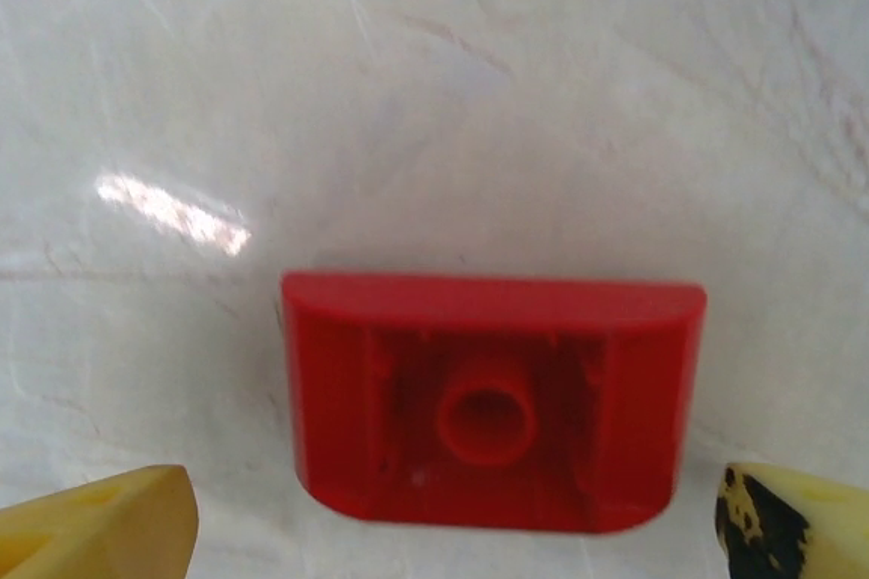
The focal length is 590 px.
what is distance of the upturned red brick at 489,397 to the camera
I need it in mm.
83mm
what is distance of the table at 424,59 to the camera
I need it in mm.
86mm
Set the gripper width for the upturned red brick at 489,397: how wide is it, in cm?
3.5cm
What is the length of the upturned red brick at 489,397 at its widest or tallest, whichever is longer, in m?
0.055m
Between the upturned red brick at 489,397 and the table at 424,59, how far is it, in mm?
49mm
